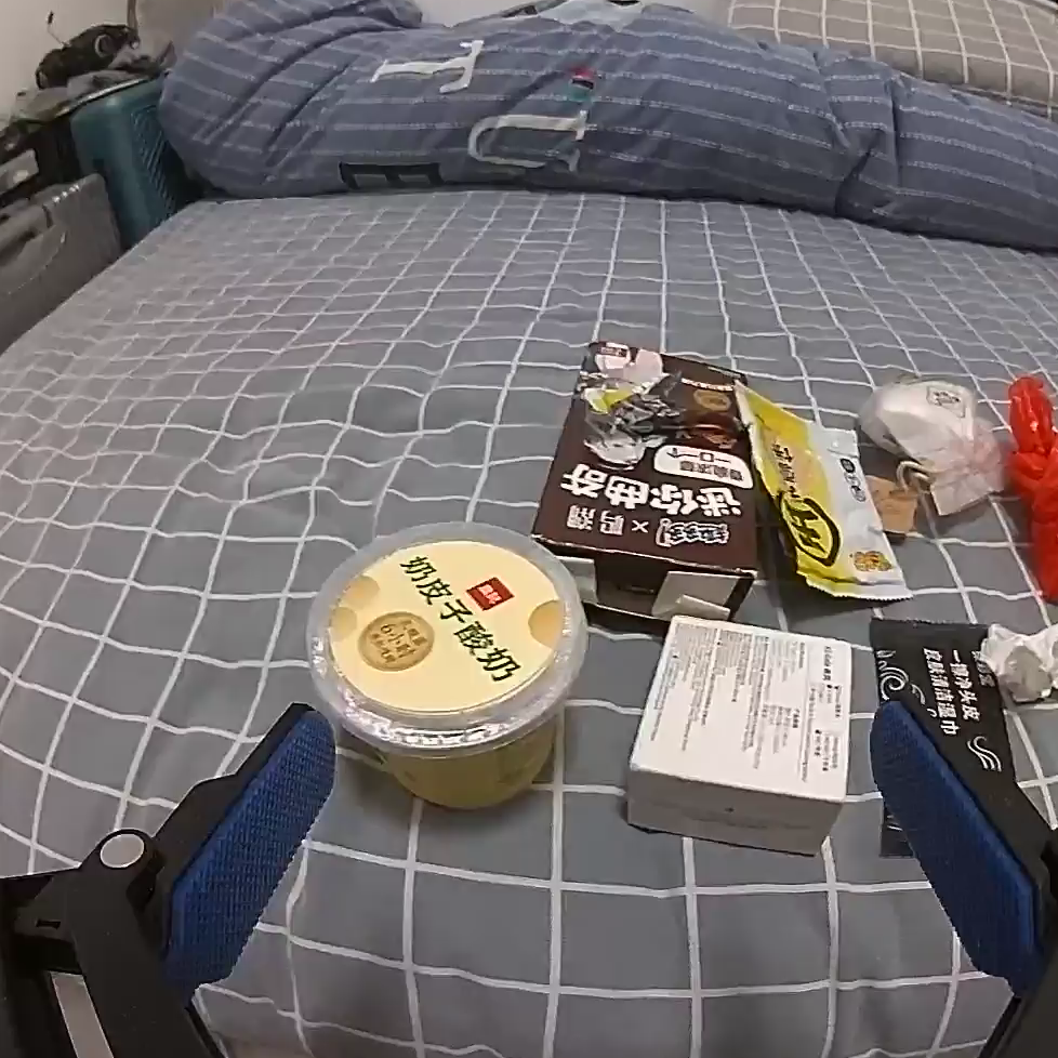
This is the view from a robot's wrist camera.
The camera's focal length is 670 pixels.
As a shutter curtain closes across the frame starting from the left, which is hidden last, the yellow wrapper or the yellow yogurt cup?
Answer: the yellow wrapper
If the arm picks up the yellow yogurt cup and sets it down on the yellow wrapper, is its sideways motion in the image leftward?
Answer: no
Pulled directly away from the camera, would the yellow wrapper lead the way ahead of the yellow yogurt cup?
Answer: yes
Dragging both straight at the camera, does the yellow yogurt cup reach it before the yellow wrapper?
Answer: yes
